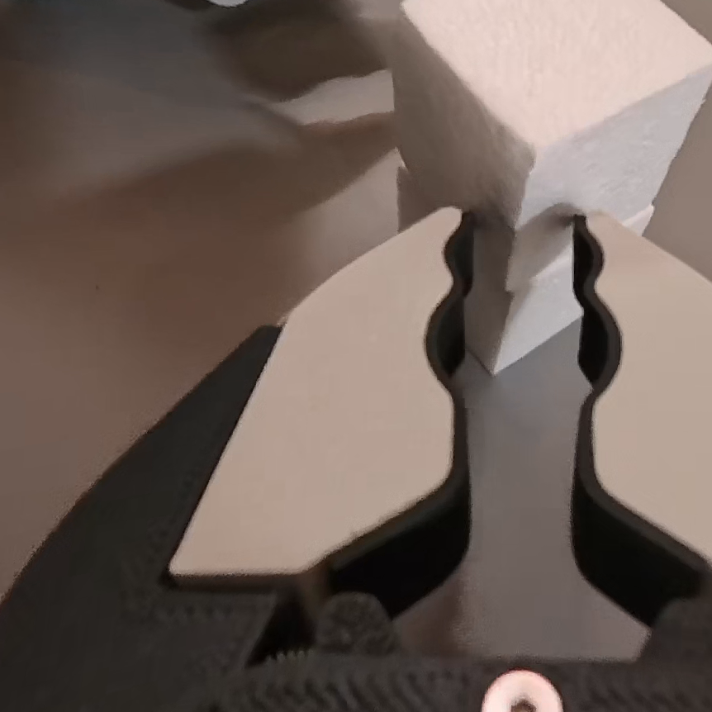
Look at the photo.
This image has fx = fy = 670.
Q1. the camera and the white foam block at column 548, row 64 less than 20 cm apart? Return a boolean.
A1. True

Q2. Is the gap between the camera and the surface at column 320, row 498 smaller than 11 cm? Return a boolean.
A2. True

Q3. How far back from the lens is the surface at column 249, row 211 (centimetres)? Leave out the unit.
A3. 22.3

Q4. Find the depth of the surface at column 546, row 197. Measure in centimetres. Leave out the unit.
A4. 12.0

